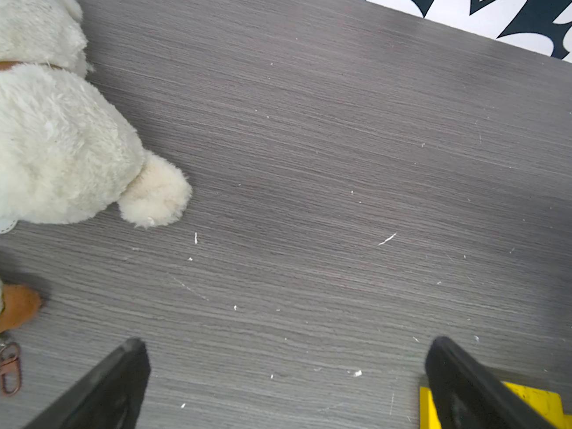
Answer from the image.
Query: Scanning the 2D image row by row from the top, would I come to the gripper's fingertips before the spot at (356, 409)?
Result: yes
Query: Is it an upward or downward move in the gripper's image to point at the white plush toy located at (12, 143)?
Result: up
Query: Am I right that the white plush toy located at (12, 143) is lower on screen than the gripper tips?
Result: no
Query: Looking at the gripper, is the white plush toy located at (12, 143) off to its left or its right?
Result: left
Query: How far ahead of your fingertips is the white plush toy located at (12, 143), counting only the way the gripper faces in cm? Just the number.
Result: 10.9
